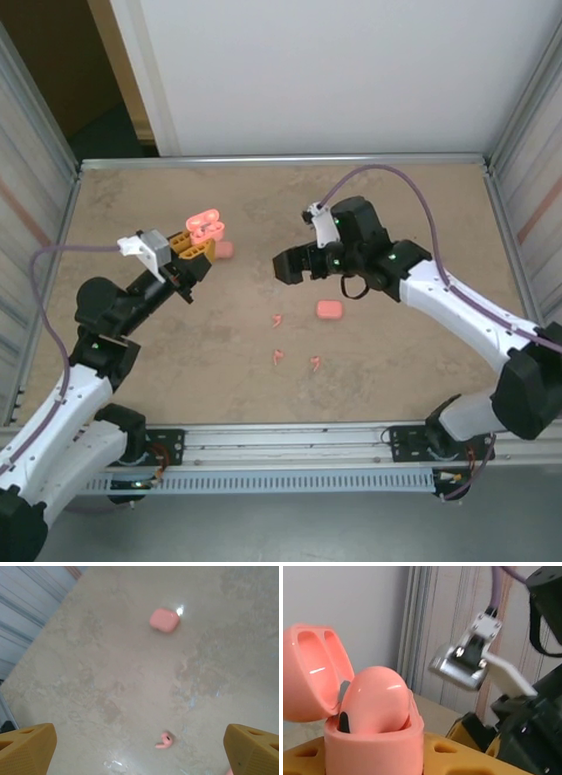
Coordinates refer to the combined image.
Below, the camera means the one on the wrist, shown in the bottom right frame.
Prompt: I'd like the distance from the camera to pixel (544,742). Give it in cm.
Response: About 22.1 centimetres from the camera.

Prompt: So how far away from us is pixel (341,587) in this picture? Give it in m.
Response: Roughly 0.799 metres.

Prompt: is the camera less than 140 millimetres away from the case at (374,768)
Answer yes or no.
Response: yes

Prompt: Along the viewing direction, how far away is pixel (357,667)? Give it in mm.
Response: Roughly 953 millimetres from the viewpoint.

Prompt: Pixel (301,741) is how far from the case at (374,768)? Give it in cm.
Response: About 65.0 centimetres.

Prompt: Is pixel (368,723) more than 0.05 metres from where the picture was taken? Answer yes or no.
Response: yes

